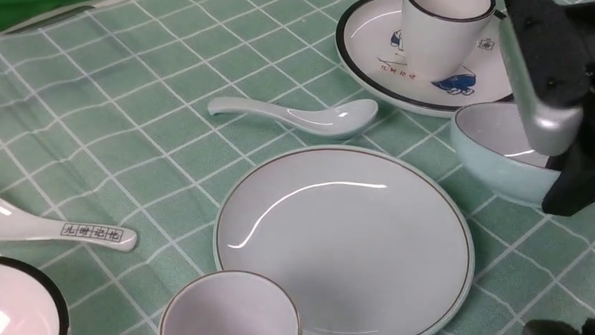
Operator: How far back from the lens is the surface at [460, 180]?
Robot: 20.5 inches.
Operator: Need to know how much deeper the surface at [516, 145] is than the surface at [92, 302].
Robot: 4.0 inches.
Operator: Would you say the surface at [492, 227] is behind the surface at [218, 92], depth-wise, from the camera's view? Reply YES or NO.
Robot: NO.
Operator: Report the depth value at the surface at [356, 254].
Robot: 17.9 inches.
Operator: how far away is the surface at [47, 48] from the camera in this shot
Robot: 23.6 inches.
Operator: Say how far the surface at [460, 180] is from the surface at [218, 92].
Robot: 8.8 inches.
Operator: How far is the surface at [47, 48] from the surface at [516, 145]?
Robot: 16.5 inches.
